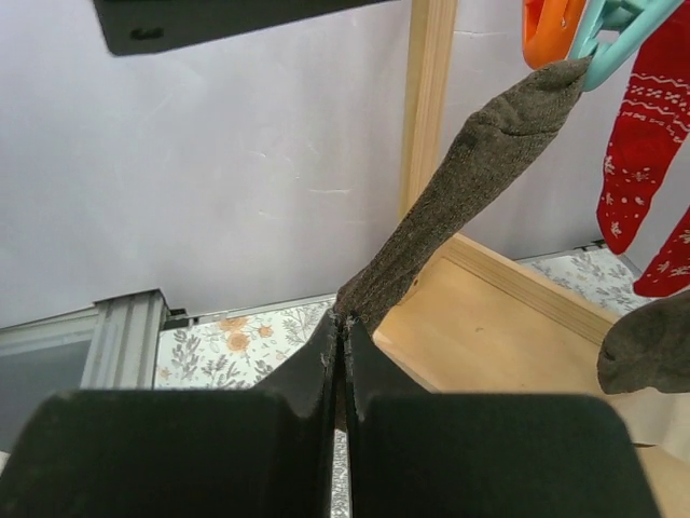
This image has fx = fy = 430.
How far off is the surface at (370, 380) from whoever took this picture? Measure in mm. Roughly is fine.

86

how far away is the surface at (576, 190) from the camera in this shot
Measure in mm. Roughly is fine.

655

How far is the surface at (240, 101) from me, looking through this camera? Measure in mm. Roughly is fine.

470

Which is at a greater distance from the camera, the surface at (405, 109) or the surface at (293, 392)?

surface at (405, 109)

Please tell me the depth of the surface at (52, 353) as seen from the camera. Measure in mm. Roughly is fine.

568

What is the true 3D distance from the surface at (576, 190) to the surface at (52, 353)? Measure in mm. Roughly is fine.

798

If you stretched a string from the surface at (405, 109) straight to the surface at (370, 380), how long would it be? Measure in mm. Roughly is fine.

373

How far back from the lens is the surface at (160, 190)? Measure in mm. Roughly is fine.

522

